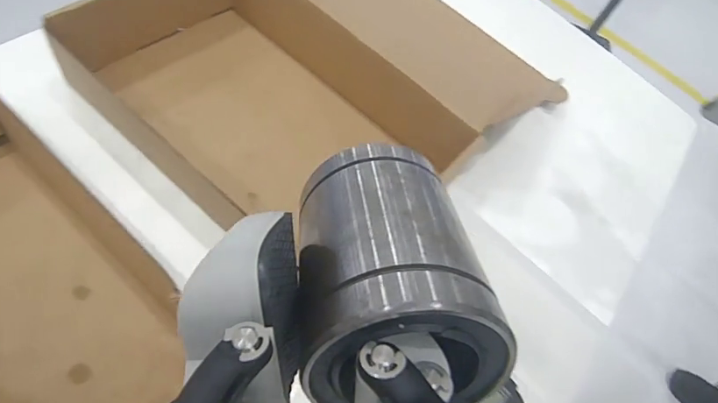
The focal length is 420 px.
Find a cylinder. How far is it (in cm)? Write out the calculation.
Position in the image: (387, 258)
Endpoints: (301, 289), (480, 265)
Span in the image = sqrt((480 - 301)^2 + (289 - 265)^2) = 181 px
True span: about 5.0 cm
Distance = focal length * true span / span in the image = 420 * 5.0 / 181 = 11.6 cm
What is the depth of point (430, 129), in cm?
40.0
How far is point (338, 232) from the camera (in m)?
0.122
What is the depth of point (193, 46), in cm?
43.1
